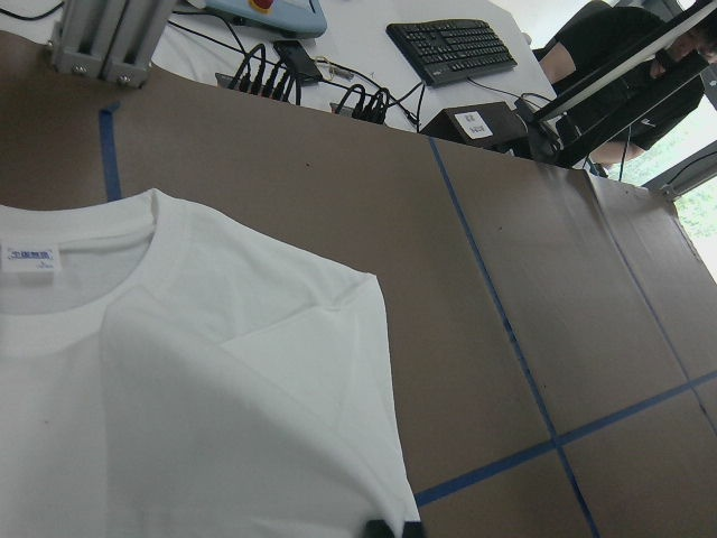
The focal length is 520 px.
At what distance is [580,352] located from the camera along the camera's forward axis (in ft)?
2.137

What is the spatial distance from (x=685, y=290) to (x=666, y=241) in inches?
4.63

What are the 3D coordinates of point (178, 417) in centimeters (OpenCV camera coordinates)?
(-10.4, 8.4, 30.0)

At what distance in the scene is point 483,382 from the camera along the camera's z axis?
51.6 cm

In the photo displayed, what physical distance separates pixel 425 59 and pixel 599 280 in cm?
53.7

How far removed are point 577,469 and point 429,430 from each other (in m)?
0.203

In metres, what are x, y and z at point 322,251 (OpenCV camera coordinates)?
(-0.034, -0.018, 0.471)

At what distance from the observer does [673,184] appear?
3.847ft

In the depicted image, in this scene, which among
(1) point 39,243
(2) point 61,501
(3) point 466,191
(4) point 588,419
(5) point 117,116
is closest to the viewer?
(2) point 61,501

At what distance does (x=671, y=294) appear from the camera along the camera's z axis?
925mm

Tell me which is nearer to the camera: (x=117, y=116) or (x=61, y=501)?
(x=61, y=501)

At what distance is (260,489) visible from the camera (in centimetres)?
29.8

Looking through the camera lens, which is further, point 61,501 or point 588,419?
point 588,419

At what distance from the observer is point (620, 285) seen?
81.5cm

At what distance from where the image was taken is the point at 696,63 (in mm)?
881

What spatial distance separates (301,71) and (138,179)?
43.2cm

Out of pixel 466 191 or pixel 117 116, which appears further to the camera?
pixel 466 191

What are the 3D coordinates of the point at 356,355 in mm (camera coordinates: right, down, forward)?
(-2, 70, 433)

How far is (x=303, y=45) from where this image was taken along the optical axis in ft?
2.671

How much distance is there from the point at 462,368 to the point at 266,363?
212 millimetres

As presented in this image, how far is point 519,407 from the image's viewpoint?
20.89 inches

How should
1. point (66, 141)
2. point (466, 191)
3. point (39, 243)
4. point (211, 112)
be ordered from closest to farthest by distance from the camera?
1. point (39, 243)
2. point (66, 141)
3. point (211, 112)
4. point (466, 191)

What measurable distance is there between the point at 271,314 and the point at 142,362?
115mm
